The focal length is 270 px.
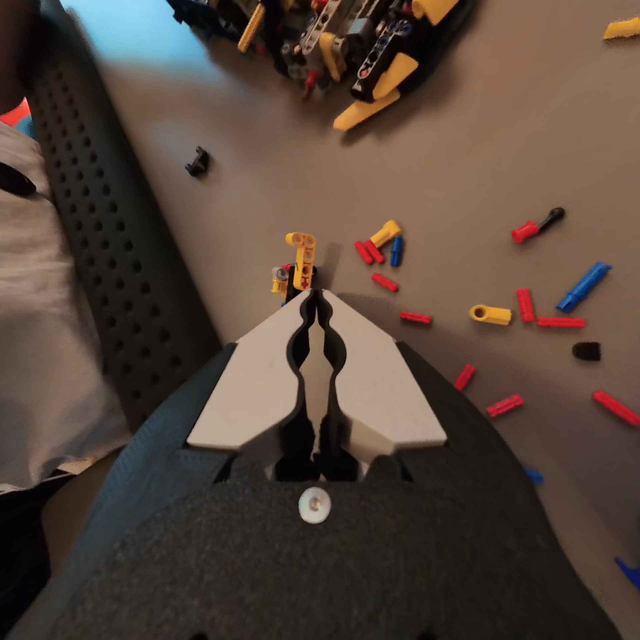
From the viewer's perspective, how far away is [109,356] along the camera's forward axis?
0.216 meters

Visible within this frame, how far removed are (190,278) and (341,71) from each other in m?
0.174

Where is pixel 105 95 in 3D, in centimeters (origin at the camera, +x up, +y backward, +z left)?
(23.2, -27.8, 22.2)

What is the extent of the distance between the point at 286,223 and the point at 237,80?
0.428ft

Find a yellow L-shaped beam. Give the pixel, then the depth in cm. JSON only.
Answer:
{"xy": [302, 258], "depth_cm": 14.4}

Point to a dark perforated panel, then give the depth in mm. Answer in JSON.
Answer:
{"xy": [104, 242], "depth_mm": 232}

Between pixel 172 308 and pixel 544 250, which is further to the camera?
pixel 172 308

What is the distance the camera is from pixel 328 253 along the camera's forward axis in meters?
0.168

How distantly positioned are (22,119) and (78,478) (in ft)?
1.793

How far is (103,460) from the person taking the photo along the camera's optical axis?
0.911ft

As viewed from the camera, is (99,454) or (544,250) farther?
(99,454)

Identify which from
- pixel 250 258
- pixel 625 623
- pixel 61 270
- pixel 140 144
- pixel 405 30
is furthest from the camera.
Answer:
pixel 140 144

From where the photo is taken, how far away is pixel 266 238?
0.618 ft

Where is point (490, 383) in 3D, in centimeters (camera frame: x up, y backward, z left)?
(-3.1, -12.9, -8.2)

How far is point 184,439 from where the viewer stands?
0.065 metres

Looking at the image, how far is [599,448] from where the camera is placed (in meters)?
0.111

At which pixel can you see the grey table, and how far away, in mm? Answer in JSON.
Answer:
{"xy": [450, 173], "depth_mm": 142}

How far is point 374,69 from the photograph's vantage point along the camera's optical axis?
139 millimetres

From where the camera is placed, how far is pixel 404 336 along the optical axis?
5.76 inches

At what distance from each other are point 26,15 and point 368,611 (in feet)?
1.795
